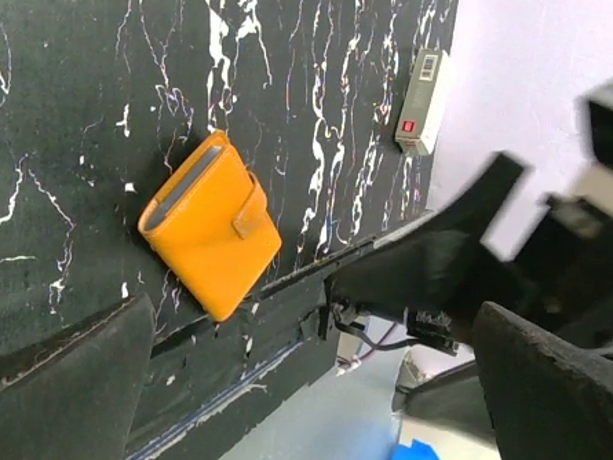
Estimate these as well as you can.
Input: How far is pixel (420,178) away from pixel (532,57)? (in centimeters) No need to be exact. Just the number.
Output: 23
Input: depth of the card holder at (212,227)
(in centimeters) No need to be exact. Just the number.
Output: 32
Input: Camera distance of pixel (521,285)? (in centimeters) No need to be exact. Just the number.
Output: 28
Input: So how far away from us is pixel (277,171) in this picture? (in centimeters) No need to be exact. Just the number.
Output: 41
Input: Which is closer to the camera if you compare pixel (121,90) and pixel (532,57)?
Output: pixel (121,90)
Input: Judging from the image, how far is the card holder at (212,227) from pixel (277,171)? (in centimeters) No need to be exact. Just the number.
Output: 11
